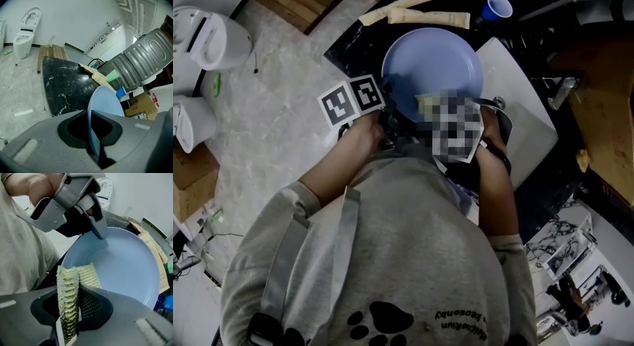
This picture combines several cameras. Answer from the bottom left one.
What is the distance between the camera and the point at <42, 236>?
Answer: 19.9 cm
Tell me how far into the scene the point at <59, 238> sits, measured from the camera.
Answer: 104.9 cm
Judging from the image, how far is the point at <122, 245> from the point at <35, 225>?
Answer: 20.7 cm
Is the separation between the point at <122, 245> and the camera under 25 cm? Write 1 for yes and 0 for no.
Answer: 1
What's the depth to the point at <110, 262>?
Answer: 16.1 cm
